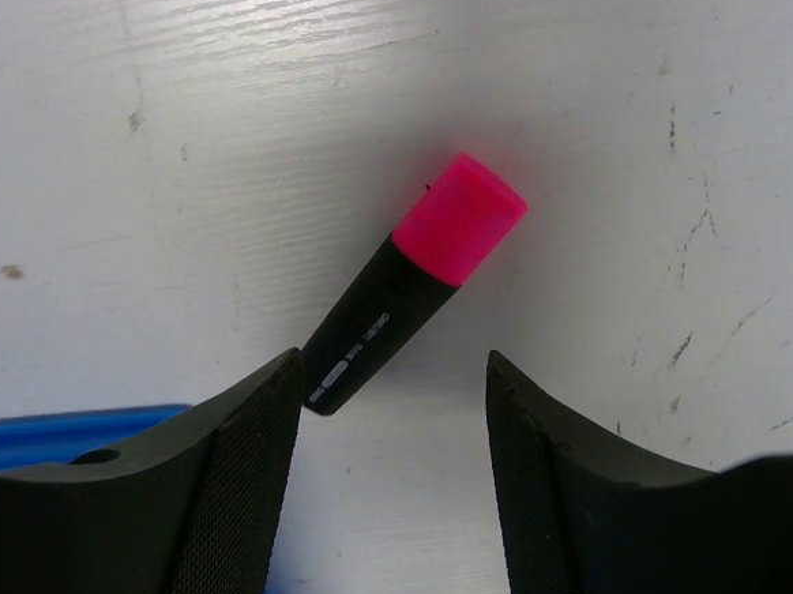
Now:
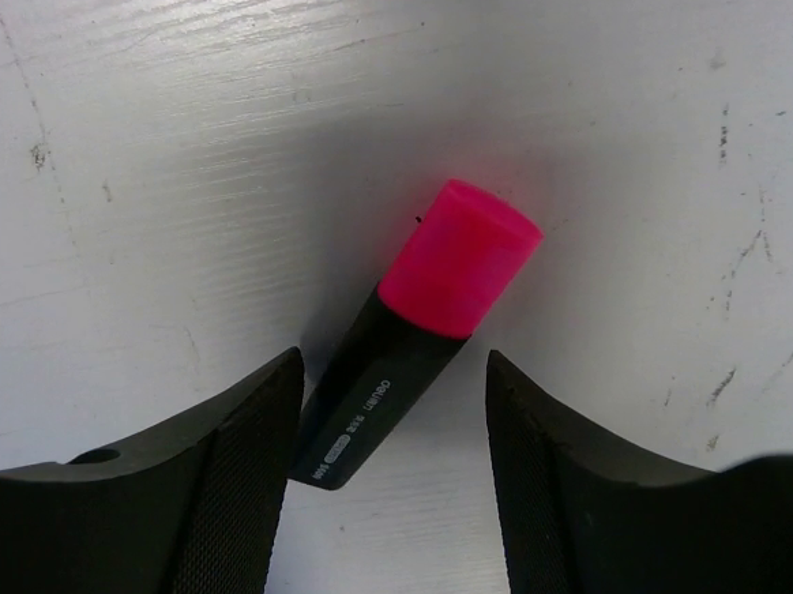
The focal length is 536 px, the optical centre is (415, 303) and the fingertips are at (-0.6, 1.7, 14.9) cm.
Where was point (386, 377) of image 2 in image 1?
[387, 310]
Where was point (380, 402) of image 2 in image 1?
[378, 333]
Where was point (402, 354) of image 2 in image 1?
[407, 295]
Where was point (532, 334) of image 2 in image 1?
[517, 295]
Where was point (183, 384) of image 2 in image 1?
[226, 322]
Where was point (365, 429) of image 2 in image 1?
[363, 359]
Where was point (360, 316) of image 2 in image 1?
[374, 256]
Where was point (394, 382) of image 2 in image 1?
[393, 316]
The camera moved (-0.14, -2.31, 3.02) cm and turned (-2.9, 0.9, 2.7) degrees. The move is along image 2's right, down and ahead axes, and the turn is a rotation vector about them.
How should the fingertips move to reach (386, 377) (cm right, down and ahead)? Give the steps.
In image 1: (387, 310)
Lens distortion: small
With the camera's turn undone = (387, 310) rotated by (2.9, -0.9, -2.7) degrees = (378, 284)
Shift in y = 284 − 377 = -93 px
Pixels from centre = 284 − 303 = -19 px
Depth = (focal length × move down − pixels from centre × move ahead) ÷ shift = (536 × (-2.31) − (-19) × 3.02) ÷ (-93) = (-1238.16 − (-57.38)) ÷ (-93) = -1180.78 ÷ (-93) = 12.7 cm
Right of the camera = (x − centre x) × depth ÷ focal length = (386 − 415) × 12.7 ÷ 536 = -0.7 cm
Down from the camera = (y − centre y) × depth ÷ focal length = (377 − 303) × 12.7 ÷ 536 = 1.8 cm
Offset = (right, down, depth) − fingertips = (-0.7, 1.8, 12.7) − (-0.6, 1.7, 14.9) = (-0.1, 0.1, -2.2) cm
Would closing now pinch that exact spot? maybe
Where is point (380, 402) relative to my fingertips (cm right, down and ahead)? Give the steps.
In image 1: (378, 333)
Lens distortion: small
With the camera's turn undone = (378, 333) rotated by (2.9, -0.9, -2.7) degrees = (370, 308)
Shift in y = 308 − 402 = -94 px
Pixels from centre = 308 − 303 = 5 px
Depth = (focal length × move down − pixels from centre × move ahead) ÷ shift = (536 × (-2.31) − 5 × 3.02) ÷ (-94) = (-1238.16 − 15.1) ÷ (-94) = -1253.26 ÷ (-94) = 13.3 cm
Right of the camera = (x − centre x) × depth ÷ focal length = (380 − 415) × 13.3 ÷ 536 = -0.9 cm
Down from the camera = (y − centre y) × depth ÷ focal length = (402 − 303) × 13.3 ÷ 536 = 2.5 cm
Offset = (right, down, depth) − fingertips = (-0.9, 2.5, 13.3) − (-0.6, 1.7, 14.9) = (-0.3, 0.8, -1.6) cm
Would closing now pinch that exact spot? yes
